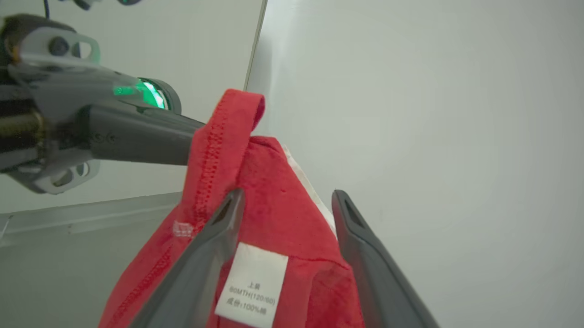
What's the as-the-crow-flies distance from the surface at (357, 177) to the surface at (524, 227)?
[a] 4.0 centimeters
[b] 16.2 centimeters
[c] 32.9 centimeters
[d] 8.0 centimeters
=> [c]
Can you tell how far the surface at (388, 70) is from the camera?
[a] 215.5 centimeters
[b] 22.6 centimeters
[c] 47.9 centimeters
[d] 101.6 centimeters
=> [c]
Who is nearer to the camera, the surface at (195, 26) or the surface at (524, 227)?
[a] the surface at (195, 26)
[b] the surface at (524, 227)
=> [b]
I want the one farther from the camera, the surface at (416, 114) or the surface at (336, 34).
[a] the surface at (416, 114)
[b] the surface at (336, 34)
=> [b]
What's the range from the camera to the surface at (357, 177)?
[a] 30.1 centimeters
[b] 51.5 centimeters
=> [b]
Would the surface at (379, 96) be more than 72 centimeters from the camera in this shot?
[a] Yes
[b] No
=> [b]
